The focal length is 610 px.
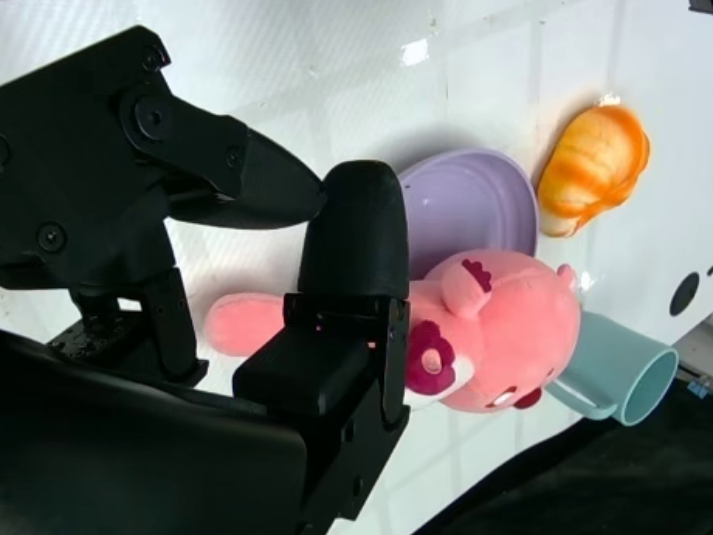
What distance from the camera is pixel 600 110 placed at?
0.46 metres

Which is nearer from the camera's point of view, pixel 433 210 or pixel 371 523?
pixel 433 210

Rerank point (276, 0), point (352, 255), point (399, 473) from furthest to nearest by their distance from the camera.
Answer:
point (399, 473), point (276, 0), point (352, 255)

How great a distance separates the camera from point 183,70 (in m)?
0.28

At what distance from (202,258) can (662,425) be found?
0.96 meters

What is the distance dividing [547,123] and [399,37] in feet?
0.53

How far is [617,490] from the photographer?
945 millimetres

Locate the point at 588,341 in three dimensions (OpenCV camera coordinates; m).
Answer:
(0.203, 0.066, 0.545)

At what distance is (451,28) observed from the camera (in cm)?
37.3

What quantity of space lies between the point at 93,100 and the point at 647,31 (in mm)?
517

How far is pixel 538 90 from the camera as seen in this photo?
0.44 meters

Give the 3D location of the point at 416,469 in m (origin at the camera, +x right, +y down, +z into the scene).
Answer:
(0.052, 0.178, 0.535)

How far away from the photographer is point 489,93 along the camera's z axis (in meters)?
0.41

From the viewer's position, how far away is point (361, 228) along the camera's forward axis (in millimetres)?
132

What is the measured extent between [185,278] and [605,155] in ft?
1.02

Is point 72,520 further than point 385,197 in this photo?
No

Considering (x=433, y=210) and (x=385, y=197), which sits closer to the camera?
(x=385, y=197)

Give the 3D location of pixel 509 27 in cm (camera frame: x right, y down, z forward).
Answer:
(9.7, -15.3, 40.1)

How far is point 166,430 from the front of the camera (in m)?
0.07

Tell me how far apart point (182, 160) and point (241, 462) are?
44 millimetres

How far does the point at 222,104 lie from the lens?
0.996ft

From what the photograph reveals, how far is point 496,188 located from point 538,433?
33.6 centimetres

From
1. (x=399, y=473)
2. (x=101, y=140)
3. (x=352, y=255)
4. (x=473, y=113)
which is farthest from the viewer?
(x=399, y=473)
